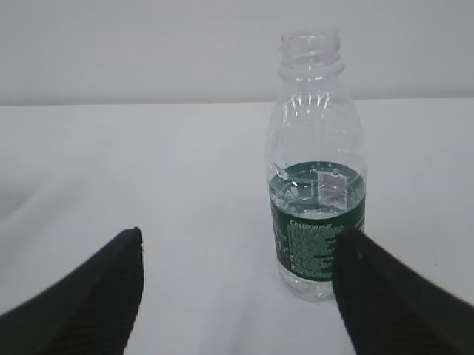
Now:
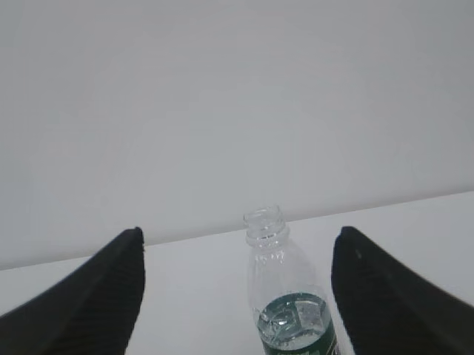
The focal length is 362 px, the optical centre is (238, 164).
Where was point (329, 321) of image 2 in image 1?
[362, 200]
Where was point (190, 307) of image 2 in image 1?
[192, 170]
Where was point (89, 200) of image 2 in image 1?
[92, 41]
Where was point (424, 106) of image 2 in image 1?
out of view
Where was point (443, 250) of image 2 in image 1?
out of view
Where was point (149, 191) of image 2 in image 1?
[161, 40]
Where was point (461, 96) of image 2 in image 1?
out of view
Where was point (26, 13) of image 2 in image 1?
out of view
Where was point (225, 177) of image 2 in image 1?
[252, 36]
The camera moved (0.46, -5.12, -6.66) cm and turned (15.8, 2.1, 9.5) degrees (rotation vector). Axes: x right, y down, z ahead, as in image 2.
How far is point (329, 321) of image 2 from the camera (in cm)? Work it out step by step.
Same point in image 1: (362, 200)
Lens distortion: small
With the camera's turn undone = (362, 200) rotated by (-15.8, -2.1, -9.5) degrees = (367, 283)
Disparity in x = 367 − 329 = 38 px
Pixels from centre = 367 − 238 = 129 px
Depth = (focal length × move right − pixels from centre × move ahead) / disparity = (362 × 0.46 − 129 × (-6.66)) / 38 = (166.52 − (-859.14)) / 38 = 1025.66 / 38 = 27.0 cm
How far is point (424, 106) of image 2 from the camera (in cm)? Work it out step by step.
Same point in image 1: out of view, so can't triangulate
Estimated depth ≈ 47.9 cm
